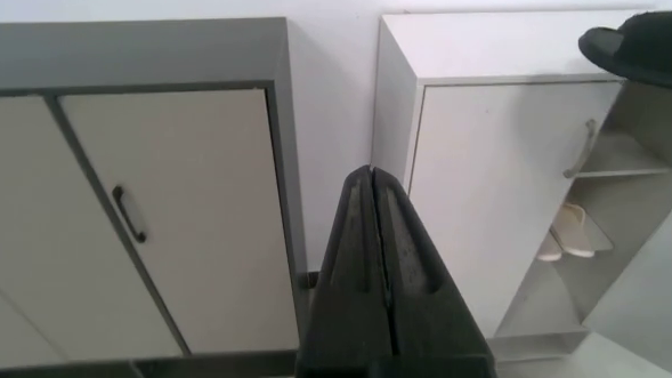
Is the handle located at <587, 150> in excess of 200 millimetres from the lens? yes
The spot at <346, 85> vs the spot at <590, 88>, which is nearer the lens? the spot at <590, 88>
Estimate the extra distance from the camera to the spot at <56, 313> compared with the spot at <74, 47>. 168 millimetres
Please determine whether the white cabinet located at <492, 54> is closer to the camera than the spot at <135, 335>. yes
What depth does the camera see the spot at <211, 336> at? 780 millimetres
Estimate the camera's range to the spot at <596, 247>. 796 millimetres
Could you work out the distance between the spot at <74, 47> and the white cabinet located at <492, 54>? 571 millimetres
